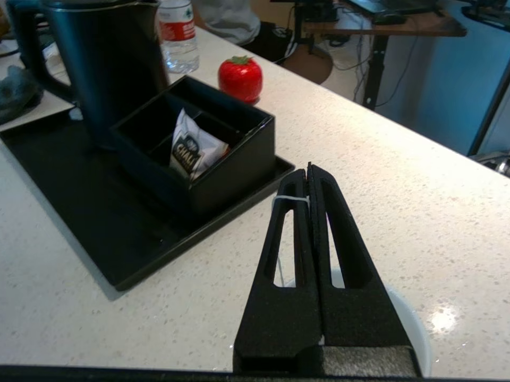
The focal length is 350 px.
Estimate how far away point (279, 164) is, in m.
0.445
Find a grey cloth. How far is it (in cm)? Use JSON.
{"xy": [231, 20], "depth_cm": 120.4}
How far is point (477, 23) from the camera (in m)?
1.354
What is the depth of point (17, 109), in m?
0.566
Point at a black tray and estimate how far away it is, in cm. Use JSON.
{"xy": [132, 235], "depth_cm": 36.8}
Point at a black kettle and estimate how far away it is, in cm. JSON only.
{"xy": [104, 33], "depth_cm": 39.2}
